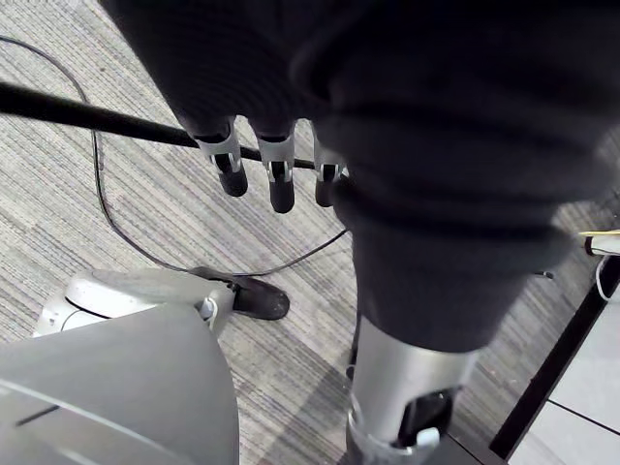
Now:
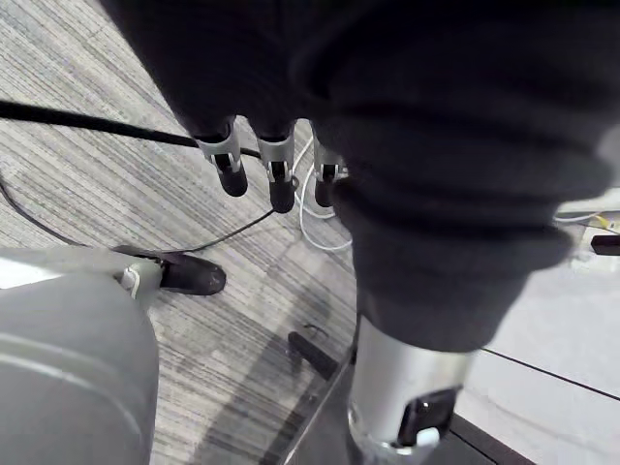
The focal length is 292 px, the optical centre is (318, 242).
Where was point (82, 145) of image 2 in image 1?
[176, 174]
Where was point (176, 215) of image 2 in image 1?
[249, 240]
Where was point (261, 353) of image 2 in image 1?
[317, 385]
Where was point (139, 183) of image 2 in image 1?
[219, 209]
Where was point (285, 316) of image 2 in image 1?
[344, 348]
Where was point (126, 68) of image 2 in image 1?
hidden
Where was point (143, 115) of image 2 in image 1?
hidden
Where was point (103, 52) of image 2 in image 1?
hidden
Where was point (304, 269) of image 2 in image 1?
hidden
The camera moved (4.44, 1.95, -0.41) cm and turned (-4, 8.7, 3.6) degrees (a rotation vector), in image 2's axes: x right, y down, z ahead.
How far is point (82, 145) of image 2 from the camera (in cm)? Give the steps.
Same point in image 1: (176, 174)
Lens distortion: small
With the camera's turn undone = (176, 174) rotated by (4, -8.7, -3.6) degrees = (107, 156)
Shift in x = 107 - 82 = 25 px
Pixels from centre = 107 - 318 = -211 px
Depth = (focal length * move right - pixels from centre * move ahead) / shift = (292 * 4.44 - (-211) * (-0.41)) / 25 = (1296.48 - 86.51) / 25 = 1209.97 / 25 = 48.4 cm
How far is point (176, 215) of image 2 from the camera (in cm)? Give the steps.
Same point in image 1: (249, 240)
Lens distortion: small
With the camera's turn undone = (249, 240) rotated by (4, -8.7, -3.6) degrees = (199, 225)
Shift in x = 199 - 176 = 23 px
Pixels from centre = 199 - 318 = -119 px
Depth = (focal length * move right - pixels from centre * move ahead) / shift = (292 * 4.44 - (-119) * (-0.41)) / 23 = (1296.48 - 48.79) / 23 = 1247.69 / 23 = 54.2 cm
